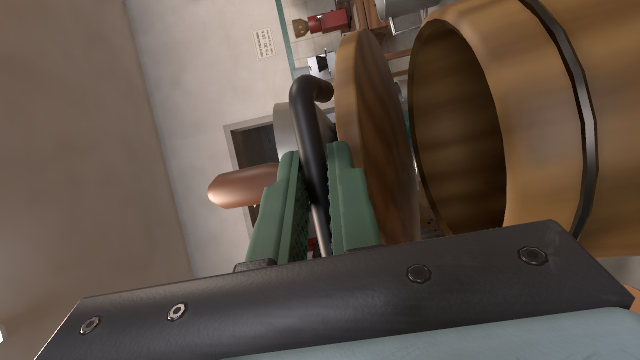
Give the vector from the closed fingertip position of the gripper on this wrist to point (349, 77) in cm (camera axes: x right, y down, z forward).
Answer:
(1.8, -5.1, 2.0)

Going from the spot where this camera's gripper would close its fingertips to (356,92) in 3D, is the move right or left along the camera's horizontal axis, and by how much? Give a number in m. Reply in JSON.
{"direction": "right", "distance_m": 0.022}

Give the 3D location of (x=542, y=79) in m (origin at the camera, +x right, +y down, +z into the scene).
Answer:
(0.109, -0.049, 0.147)

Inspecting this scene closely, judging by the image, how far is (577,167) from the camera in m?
0.148

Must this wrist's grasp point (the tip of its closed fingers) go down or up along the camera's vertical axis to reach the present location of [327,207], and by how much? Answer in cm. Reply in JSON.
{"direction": "down", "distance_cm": 2.1}

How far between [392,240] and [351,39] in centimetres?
13.3

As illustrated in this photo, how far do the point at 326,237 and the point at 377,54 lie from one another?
179 mm

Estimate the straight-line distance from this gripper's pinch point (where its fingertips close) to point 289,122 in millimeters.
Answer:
447

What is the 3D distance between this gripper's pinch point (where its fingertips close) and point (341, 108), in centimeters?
3.9

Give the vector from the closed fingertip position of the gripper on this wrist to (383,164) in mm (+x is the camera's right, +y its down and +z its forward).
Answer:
(44, -2, 50)

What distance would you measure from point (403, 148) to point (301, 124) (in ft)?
0.611

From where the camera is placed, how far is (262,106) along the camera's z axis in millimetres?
2646

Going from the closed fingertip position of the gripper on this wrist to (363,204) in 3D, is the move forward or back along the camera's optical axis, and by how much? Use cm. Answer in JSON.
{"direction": "back", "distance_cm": 5.3}

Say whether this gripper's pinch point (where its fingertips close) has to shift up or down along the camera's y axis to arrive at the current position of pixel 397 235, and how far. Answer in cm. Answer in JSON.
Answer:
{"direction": "down", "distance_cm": 4.7}

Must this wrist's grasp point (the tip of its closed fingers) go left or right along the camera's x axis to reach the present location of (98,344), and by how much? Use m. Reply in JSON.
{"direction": "left", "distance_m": 0.044}

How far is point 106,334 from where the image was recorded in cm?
6.3

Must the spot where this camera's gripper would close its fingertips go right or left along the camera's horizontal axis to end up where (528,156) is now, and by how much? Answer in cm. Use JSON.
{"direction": "right", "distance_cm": 10.5}

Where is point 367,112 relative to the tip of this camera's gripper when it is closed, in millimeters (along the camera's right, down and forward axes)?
(30, -33, 33)

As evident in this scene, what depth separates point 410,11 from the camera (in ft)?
2.359

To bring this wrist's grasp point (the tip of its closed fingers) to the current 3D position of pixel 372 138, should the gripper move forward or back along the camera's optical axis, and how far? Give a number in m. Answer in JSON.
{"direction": "forward", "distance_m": 0.034}
